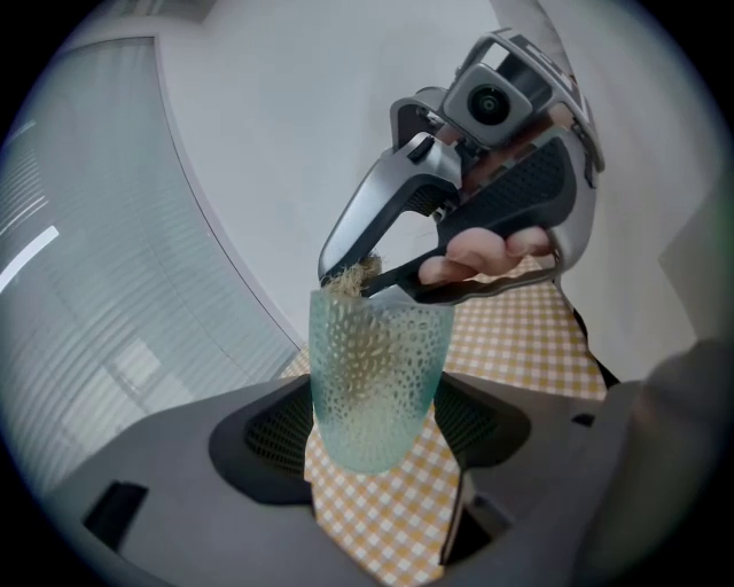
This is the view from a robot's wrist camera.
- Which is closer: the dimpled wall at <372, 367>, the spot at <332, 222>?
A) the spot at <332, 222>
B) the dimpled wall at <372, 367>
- B)
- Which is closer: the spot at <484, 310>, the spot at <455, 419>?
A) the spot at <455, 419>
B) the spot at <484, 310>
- A)
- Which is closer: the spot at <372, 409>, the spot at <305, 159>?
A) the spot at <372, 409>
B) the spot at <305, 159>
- A)
